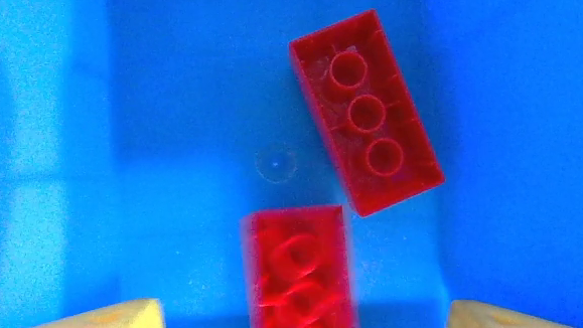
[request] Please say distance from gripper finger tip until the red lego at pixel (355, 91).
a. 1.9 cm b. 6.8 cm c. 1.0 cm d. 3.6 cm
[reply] b. 6.8 cm
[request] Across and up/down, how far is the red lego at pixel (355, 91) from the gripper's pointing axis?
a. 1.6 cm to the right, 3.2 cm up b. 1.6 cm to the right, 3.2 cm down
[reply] a. 1.6 cm to the right, 3.2 cm up
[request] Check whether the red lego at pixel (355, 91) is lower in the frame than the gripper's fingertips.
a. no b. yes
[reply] a. no
